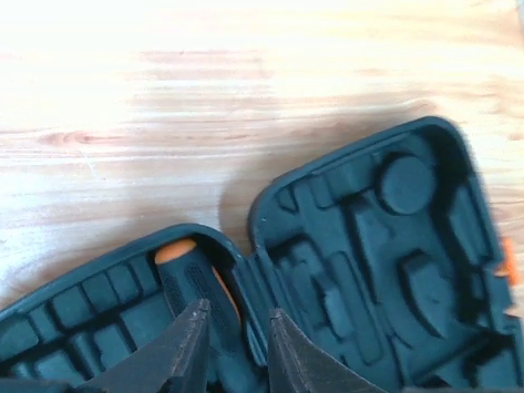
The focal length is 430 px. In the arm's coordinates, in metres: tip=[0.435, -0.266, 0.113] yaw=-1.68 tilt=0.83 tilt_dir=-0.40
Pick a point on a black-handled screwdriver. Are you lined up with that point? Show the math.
Black-handled screwdriver: at (189, 277)
Spot straight below the gripper: (197, 284)
Gap right in the image ≈ -0.004 m
Gap up in the image ≈ 0.004 m
Image right, in the arm's axes = (cos(yaw), sin(yaw)) = (cos(-1.68), sin(-1.68)) = (-0.109, -0.994)
Image up, in the arm's axes = (-sin(yaw), cos(yaw)) = (0.994, -0.109)
Move = gap right · image right + gap up · image up = -0.004 · (-0.109, -0.994) + 0.004 · (0.994, -0.109) = (0.004, 0.004) m
Goal = tip + move = (0.435, -0.266) + (0.004, 0.004) = (0.439, -0.262) m
Distance to move = √(0.004² + 0.004²) = 0.006 m
Lined up (within 0.02 m)? 0.006 < 0.02, so yes
